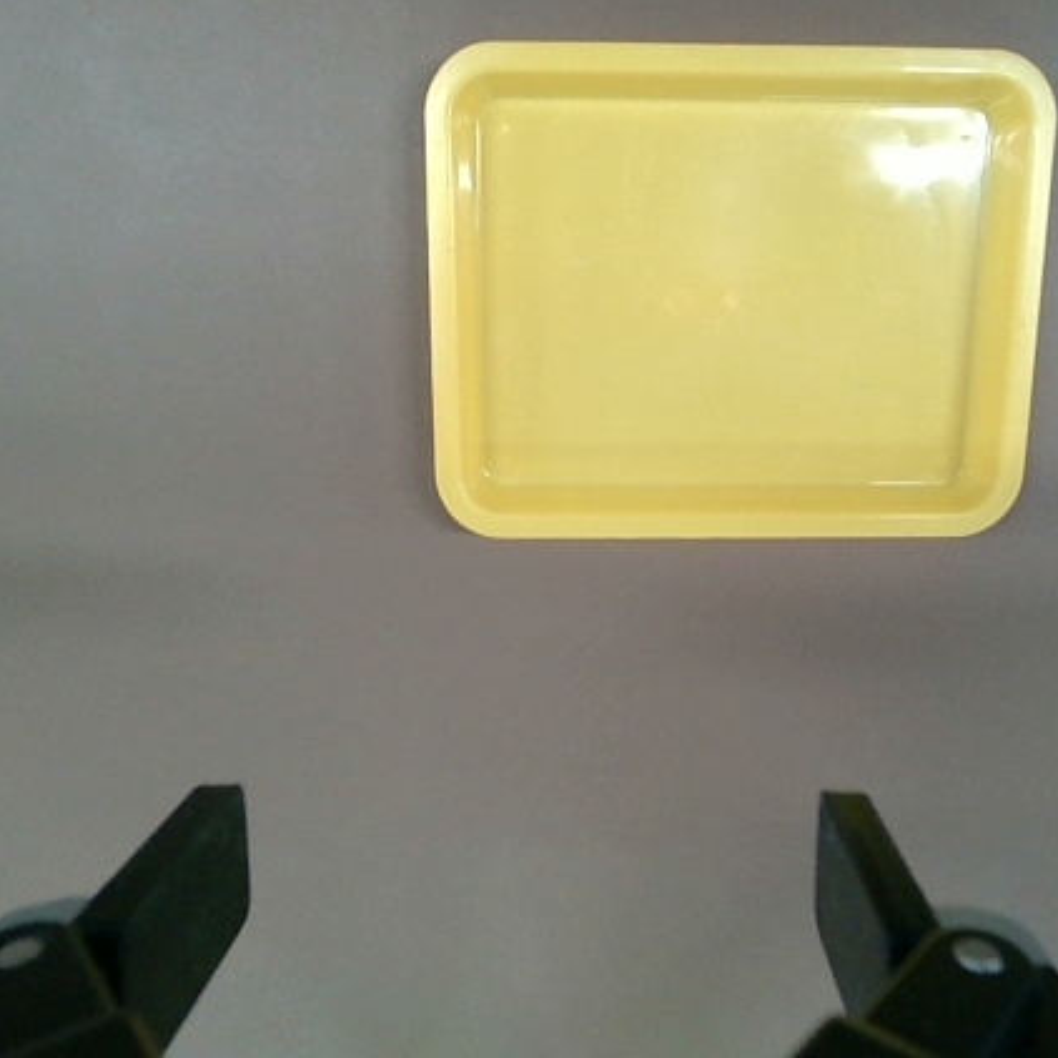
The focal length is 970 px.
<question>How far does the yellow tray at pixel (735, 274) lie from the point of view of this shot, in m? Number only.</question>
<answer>0.549</answer>
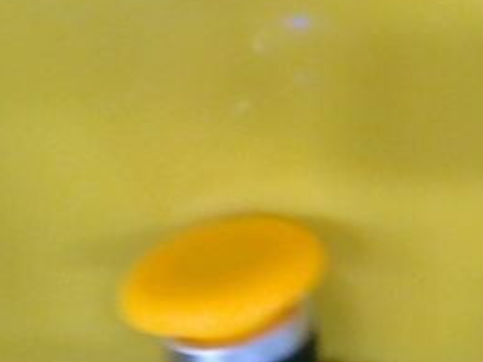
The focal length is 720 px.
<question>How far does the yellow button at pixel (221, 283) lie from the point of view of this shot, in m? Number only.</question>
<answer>0.130</answer>
